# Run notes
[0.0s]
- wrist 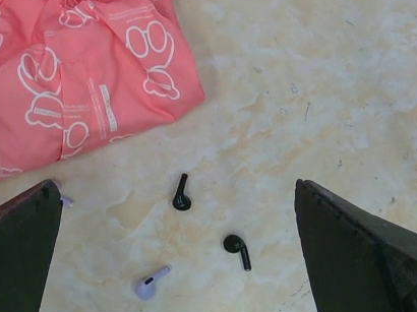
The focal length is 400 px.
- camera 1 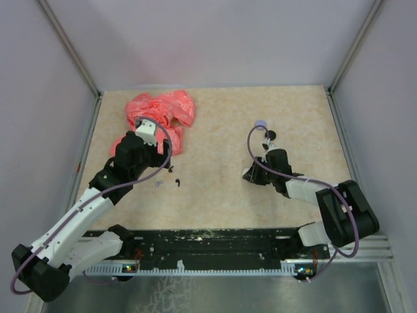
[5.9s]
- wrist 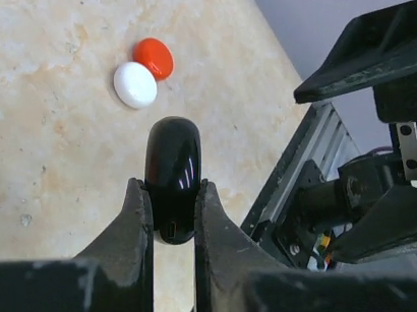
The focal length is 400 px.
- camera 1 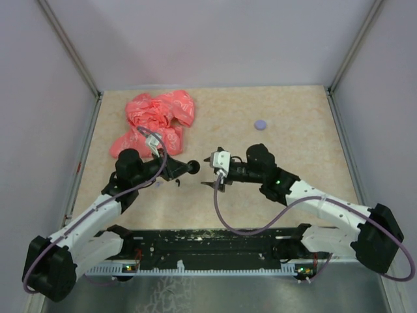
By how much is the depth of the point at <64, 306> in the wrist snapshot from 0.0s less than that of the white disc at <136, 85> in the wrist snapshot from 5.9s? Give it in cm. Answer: 6.3 cm
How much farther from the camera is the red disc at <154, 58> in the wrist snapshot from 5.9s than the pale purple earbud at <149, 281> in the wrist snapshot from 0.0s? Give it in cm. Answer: 10.0 cm
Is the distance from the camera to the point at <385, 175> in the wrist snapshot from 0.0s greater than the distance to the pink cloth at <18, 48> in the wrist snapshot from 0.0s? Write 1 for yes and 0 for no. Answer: 1
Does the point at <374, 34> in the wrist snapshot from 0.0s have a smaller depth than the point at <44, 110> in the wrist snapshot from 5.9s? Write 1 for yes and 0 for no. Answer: 0
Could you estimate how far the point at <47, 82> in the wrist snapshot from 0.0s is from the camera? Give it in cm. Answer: 28.8 cm
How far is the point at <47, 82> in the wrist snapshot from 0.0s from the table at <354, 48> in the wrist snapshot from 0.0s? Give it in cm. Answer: 28.6 cm
